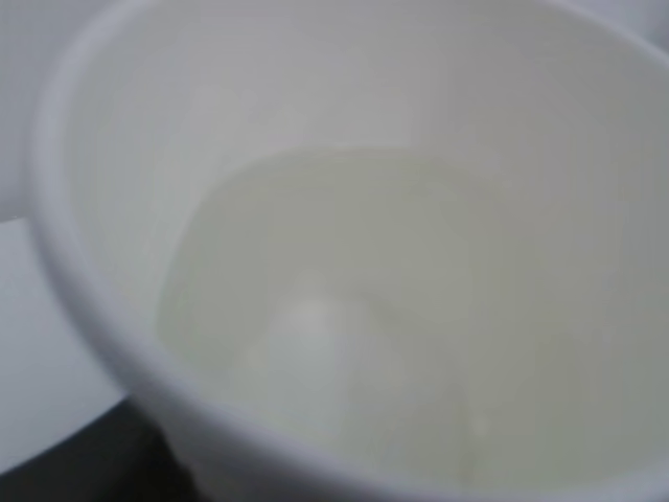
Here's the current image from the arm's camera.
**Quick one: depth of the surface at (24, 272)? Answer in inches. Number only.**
10

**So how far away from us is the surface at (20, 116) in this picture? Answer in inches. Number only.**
10

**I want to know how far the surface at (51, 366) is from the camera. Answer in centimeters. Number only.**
20

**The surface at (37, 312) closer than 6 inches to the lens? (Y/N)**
N

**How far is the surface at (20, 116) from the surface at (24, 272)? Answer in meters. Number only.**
0.08

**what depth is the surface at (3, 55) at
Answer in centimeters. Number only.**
25

